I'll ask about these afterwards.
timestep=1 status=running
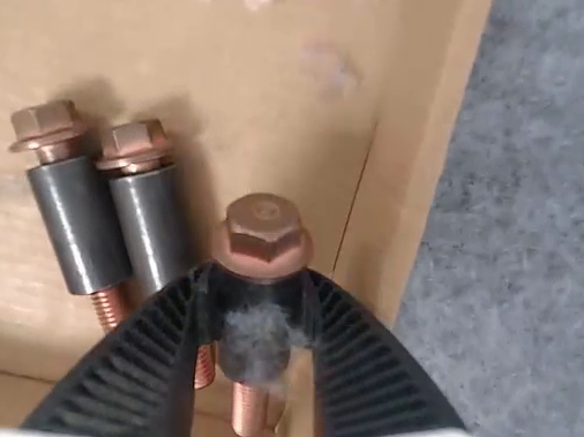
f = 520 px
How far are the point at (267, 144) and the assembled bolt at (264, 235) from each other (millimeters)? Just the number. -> 46
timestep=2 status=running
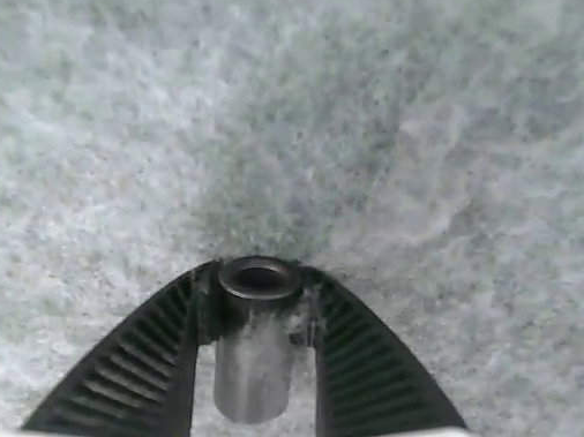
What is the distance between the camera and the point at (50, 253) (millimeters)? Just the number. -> 123
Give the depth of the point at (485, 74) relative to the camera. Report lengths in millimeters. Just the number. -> 101
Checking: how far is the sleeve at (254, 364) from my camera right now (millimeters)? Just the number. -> 113
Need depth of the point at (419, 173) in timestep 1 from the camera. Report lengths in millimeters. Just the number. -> 105
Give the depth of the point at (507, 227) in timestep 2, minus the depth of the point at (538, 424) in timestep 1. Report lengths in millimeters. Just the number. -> -48
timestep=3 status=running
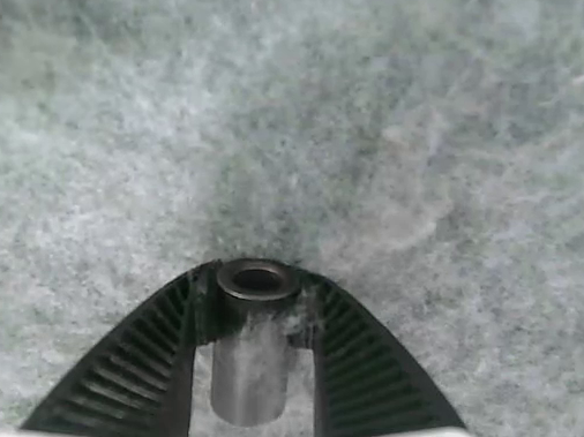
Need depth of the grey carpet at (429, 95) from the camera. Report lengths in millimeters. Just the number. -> 104
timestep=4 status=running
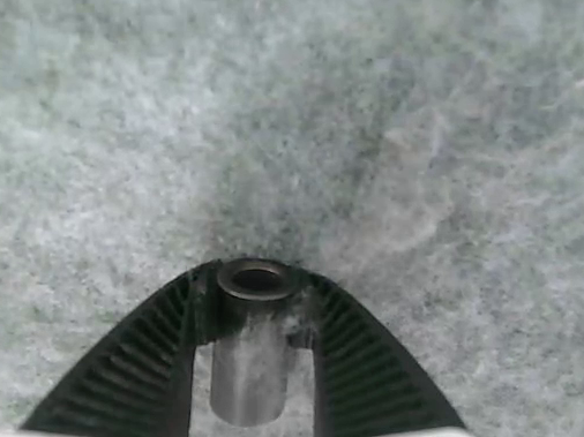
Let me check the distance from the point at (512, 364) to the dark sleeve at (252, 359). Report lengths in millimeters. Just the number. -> 67
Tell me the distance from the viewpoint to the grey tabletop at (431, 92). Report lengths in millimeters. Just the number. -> 104
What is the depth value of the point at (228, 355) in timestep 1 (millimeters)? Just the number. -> 117
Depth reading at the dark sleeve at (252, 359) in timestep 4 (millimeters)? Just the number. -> 111
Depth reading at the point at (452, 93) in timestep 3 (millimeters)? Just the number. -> 104
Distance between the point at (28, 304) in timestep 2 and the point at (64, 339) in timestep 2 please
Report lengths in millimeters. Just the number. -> 13
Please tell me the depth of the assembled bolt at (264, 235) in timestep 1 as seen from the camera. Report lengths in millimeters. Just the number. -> 109
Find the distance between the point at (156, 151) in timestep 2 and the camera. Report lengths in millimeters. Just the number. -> 111
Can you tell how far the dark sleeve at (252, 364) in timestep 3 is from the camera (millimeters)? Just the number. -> 111
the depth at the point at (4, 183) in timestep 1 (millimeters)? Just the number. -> 149
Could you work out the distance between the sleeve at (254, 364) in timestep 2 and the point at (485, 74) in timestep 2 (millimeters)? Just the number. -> 76
